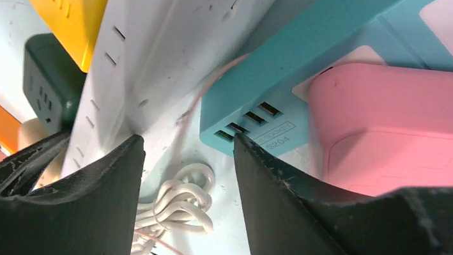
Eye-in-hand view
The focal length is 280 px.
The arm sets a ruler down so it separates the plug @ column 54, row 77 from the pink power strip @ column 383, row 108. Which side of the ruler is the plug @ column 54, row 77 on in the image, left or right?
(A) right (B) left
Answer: (B)
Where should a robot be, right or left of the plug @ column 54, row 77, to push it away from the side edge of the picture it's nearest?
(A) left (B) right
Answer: (A)
